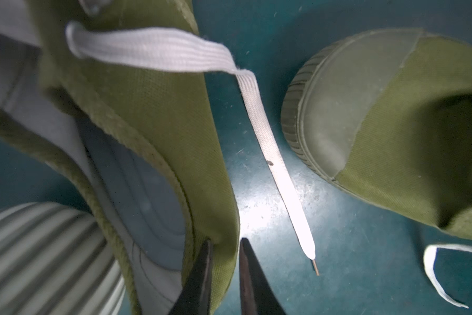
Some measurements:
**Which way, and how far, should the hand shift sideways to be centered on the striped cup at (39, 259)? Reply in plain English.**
The left/right gap between the gripper fingers and the striped cup at (39, 259) measures 86 mm to the left.

